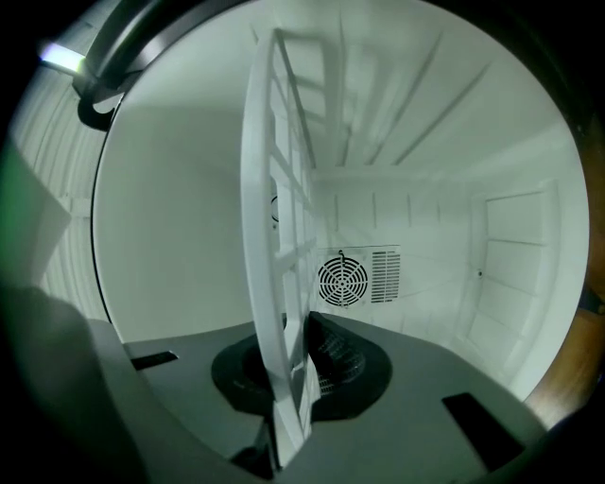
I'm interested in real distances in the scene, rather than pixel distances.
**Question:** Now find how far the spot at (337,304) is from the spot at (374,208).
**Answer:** 0.163 metres.

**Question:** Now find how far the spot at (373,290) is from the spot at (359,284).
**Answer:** 0.028 metres.

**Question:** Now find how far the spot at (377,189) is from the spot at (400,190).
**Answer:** 0.038 metres.

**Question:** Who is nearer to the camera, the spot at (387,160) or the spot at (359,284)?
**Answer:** The spot at (387,160).

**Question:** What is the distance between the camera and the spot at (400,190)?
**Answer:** 0.191 metres.

